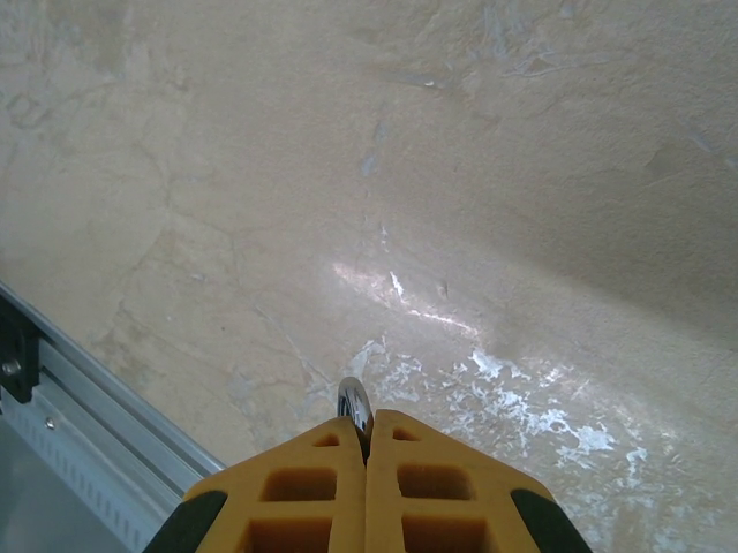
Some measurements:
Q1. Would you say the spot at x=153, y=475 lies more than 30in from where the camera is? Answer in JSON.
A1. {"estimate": false}

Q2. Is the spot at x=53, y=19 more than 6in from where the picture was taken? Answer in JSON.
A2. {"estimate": true}

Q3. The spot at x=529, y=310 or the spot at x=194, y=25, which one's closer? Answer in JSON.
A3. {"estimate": "spot at x=529, y=310"}

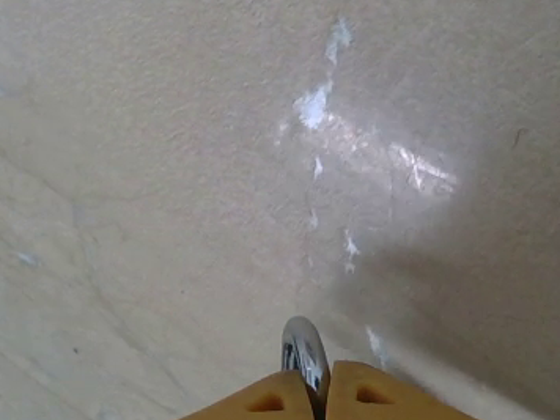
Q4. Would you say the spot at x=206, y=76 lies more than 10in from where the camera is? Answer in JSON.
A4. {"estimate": false}

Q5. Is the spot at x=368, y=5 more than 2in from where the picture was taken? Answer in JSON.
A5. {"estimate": true}

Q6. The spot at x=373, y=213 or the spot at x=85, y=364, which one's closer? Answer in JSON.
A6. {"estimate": "spot at x=373, y=213"}

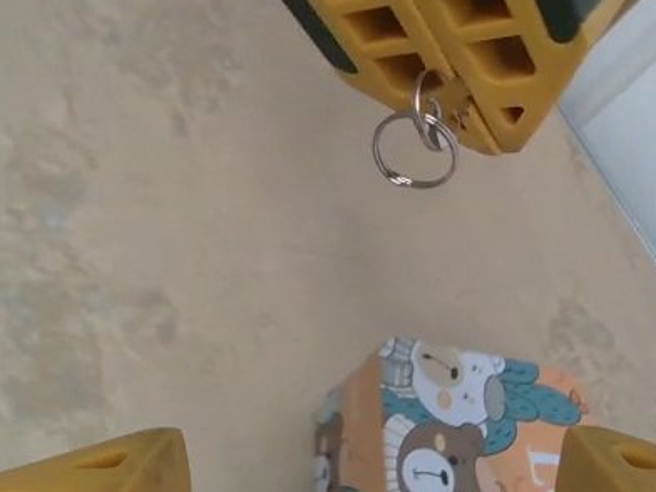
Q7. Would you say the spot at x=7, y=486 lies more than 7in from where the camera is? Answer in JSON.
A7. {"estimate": false}

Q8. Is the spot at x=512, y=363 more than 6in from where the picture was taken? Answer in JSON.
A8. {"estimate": true}

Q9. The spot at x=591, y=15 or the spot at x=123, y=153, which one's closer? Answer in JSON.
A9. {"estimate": "spot at x=591, y=15"}

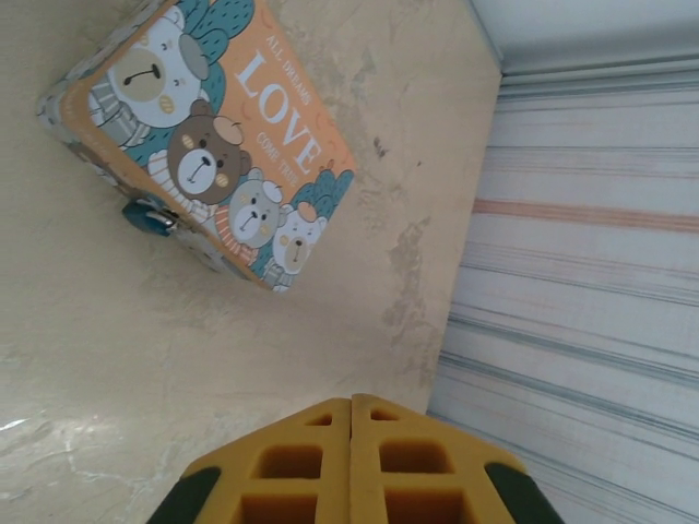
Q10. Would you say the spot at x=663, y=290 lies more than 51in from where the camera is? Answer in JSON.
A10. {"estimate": false}

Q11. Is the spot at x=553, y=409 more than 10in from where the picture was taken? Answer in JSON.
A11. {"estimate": true}

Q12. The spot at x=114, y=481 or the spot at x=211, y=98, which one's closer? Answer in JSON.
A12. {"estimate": "spot at x=211, y=98"}

